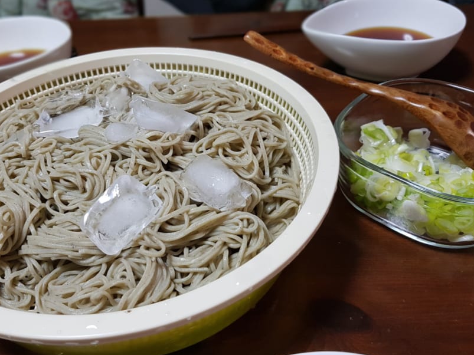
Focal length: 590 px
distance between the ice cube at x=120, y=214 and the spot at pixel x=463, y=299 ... 21.0 cm
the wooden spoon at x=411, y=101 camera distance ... 39.6 cm
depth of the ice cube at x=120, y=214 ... 34.5 cm
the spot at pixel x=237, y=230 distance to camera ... 34.2 cm
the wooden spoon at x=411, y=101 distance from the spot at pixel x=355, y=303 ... 14.3 cm
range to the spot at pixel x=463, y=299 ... 35.0 cm
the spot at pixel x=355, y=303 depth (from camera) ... 35.1 cm
